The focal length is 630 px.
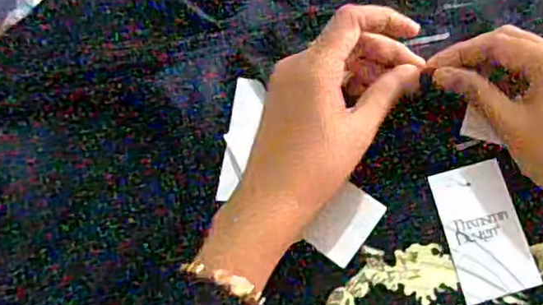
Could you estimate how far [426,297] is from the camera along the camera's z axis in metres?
0.359

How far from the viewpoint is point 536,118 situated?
0.339m

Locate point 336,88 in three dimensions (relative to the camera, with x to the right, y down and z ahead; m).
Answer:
(0.037, -0.036, 0.348)

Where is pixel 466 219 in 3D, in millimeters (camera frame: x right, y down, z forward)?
(118, 41, 370)

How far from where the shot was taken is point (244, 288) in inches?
12.86

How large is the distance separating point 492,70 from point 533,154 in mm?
54

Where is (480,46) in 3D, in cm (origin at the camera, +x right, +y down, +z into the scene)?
(12.2, -6.2, 35.0)

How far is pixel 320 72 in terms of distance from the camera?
34.6 cm

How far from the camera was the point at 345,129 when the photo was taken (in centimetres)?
35.7

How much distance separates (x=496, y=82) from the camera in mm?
351

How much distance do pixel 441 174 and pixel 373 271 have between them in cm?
7.3

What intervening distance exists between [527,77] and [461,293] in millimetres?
129

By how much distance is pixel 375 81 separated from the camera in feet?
1.198

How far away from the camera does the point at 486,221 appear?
367 millimetres

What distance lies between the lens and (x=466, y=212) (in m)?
0.372
